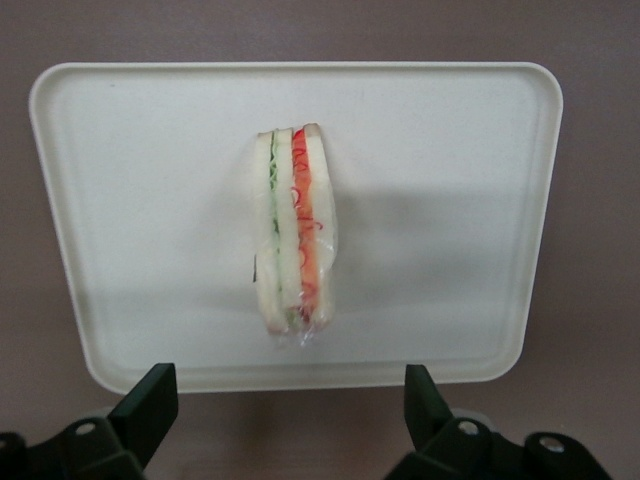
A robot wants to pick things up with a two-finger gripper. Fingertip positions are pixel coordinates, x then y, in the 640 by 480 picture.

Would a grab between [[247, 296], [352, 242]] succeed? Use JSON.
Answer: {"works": true}

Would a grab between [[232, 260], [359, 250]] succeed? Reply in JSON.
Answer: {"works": true}

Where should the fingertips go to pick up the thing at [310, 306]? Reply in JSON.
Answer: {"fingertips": [[237, 230], [352, 218]]}

